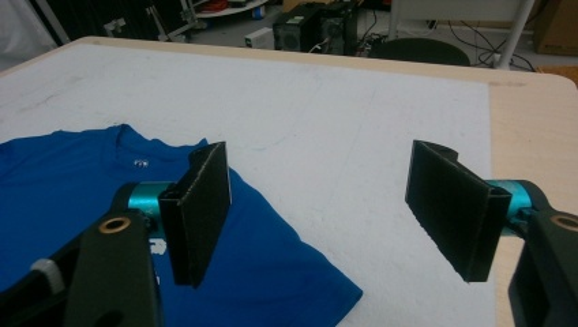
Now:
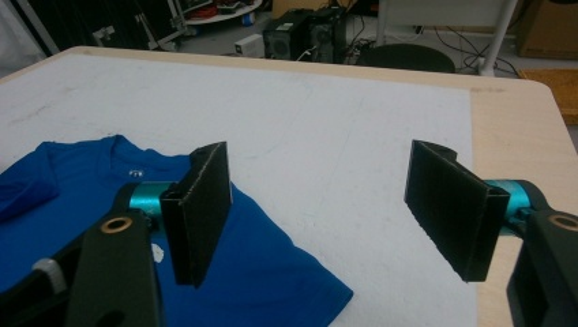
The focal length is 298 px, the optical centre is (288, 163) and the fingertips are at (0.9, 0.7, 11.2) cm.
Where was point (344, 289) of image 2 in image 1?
[353, 287]
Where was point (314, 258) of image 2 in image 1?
[321, 254]
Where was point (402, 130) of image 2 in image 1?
[416, 123]
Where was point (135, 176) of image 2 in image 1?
[140, 166]
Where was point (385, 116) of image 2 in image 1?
[398, 109]
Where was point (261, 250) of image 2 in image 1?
[266, 244]
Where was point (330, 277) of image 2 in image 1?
[338, 275]
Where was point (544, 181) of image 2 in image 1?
[567, 180]
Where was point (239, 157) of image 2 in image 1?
[246, 148]
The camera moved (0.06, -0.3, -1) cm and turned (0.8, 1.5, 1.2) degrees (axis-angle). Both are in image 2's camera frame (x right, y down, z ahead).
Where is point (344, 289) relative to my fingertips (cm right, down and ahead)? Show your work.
In image 1: (353, 287)
Lens distortion: small
Corrected for the turn = (353, 287) rotated by (-0.8, -1.5, -1.2) degrees = (348, 290)
Parallax in x = 348 − 344 = 4 px, too small to triangulate
Depth ≈ 19.7 cm
Right of the camera = (x − centre x) × depth / focal length = (344 − 288) × 19.7 / 298 = 3.7 cm
Down from the camera = (y − centre y) × depth / focal length = (289 − 163) × 19.7 / 298 = 8.3 cm
From the fingertips = (right, down, depth) − fingertips = (3.7, 8.3, 19.7) − (0.9, 0.7, 11.2) = (2.8, 7.6, 8.5) cm
Between the fingers? no
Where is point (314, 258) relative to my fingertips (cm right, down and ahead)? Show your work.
In image 1: (321, 254)
Lens distortion: small
Corrected for the turn = (321, 254) rotated by (-0.8, -1.5, -1.2) degrees = (315, 258)
Parallax in x = 315 − 314 = 1 px, too small to triangulate
Depth ≈ 22.0 cm
Right of the camera = (x − centre x) × depth / focal length = (314 − 288) × 22.0 / 298 = 1.9 cm
Down from the camera = (y − centre y) × depth / focal length = (258 − 163) × 22.0 / 298 = 7.0 cm
From the fingertips = (right, down, depth) − fingertips = (1.9, 7.0, 22.0) − (0.9, 0.7, 11.2) = (1.0, 6.3, 10.8) cm
Between the fingers? no
